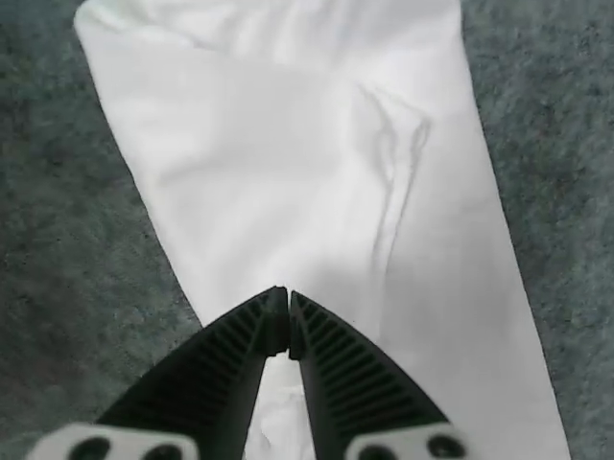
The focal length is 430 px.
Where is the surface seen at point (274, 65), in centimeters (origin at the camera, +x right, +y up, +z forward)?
(-1.4, 5.6, 14.7)

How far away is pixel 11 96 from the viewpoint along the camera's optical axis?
14.3cm

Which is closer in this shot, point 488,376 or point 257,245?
point 257,245

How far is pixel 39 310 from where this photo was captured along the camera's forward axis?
169 millimetres

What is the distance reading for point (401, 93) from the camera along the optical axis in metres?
0.15

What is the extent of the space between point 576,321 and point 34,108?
22.8 cm

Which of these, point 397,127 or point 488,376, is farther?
point 488,376

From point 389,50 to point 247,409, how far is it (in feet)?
0.40

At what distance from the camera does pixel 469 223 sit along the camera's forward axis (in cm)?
17.1

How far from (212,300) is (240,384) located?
0.07 m

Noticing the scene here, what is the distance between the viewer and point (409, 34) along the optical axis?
0.484 feet

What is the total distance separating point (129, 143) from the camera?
0.15 metres

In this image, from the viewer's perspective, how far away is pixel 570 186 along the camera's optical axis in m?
0.17

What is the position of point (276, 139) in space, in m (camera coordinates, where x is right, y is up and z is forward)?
(-0.014, 0.033, 0.154)

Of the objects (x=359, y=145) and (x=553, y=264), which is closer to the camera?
(x=359, y=145)

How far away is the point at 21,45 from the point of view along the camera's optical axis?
0.14 m

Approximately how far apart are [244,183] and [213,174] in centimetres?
1.1
